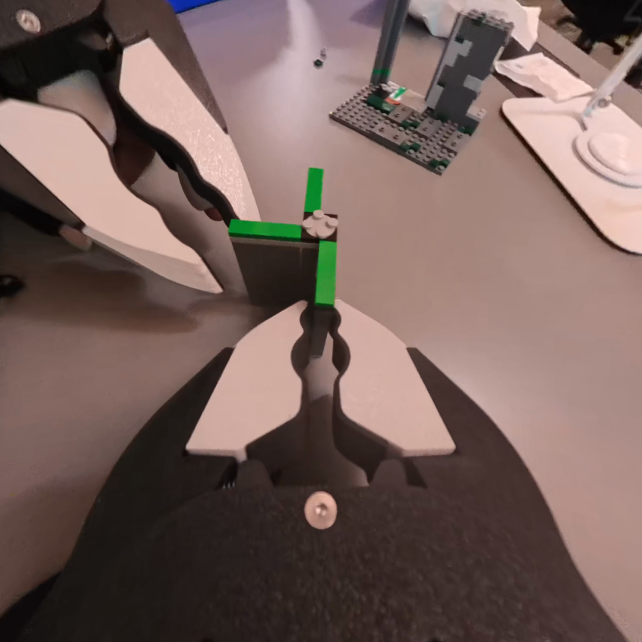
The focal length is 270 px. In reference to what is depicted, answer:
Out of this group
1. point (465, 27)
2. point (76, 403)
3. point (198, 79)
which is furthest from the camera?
point (465, 27)

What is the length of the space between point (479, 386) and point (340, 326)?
11.9 cm

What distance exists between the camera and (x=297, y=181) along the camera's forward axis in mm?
231

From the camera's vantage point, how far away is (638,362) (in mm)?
189

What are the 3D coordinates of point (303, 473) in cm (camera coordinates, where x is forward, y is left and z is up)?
(14.2, 0.9, -8.0)

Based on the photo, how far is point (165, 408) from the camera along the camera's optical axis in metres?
0.07

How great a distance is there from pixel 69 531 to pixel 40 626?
0.12 meters

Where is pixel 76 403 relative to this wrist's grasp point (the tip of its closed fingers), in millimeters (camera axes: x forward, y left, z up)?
(1, 132, -53)

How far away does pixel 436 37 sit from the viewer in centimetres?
37.5

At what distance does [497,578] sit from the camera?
1.64 inches

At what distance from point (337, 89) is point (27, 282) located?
1.090 ft

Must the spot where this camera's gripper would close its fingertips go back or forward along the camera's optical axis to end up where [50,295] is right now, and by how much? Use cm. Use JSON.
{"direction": "forward", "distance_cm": 2.4}

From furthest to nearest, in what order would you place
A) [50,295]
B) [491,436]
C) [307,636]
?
[50,295] → [491,436] → [307,636]

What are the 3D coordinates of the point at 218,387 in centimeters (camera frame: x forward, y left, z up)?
(8.0, 3.0, -2.0)

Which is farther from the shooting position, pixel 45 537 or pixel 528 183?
pixel 528 183

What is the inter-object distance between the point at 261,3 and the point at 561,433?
0.58 m

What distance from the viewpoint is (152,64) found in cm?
10.9

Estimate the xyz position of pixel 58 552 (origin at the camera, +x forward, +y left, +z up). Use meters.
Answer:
(0.120, 0.117, -0.103)

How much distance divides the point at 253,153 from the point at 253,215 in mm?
145

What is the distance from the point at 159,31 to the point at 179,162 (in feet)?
0.15

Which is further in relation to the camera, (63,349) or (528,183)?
(528,183)

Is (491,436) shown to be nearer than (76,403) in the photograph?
Yes

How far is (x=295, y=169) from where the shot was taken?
9.36 inches

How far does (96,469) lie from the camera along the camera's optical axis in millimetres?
134

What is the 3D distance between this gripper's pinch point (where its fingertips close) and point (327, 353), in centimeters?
4.0

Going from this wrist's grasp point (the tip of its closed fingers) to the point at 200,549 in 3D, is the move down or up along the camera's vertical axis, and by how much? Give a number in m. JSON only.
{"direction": "down", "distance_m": 0.046}

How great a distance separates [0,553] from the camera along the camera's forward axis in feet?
0.39
